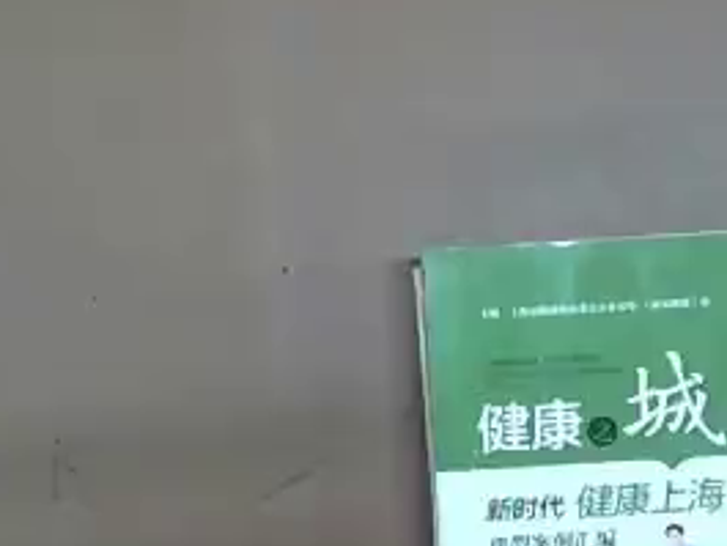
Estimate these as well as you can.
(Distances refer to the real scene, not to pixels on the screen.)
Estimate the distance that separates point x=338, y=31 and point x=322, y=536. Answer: 10.7 inches
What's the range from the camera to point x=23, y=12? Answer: 23.4 inches
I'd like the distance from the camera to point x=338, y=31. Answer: 23.0 inches
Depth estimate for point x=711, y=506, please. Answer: 20.5 inches
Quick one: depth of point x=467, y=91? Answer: 22.7 inches
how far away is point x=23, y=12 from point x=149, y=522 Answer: 11.1 inches
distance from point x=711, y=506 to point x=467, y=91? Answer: 10.0 inches
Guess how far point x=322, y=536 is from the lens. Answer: 22.6 inches
